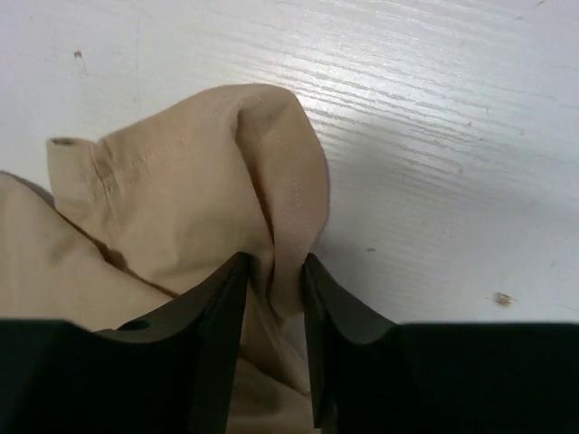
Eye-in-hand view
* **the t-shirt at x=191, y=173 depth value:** 14.0 cm.
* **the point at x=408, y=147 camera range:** 13.5 cm.
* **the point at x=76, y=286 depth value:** 15.1 cm.
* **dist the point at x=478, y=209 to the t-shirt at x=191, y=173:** 11.2 cm.
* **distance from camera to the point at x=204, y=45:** 14.2 cm.
